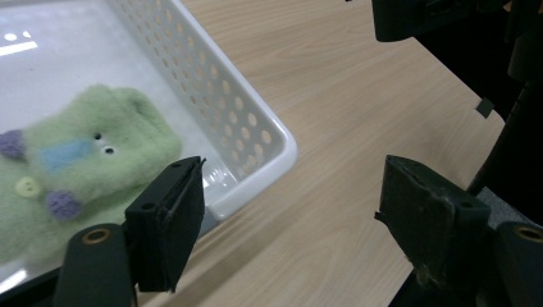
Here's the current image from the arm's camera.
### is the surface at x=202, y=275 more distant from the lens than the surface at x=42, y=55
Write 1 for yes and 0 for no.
0

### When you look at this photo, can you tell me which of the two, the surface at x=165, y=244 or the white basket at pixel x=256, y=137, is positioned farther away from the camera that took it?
white basket at pixel x=256, y=137

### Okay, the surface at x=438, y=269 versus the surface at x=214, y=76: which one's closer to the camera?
surface at x=438, y=269

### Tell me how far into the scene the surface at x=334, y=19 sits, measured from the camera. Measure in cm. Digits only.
41.3

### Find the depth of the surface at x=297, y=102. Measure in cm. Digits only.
30.2

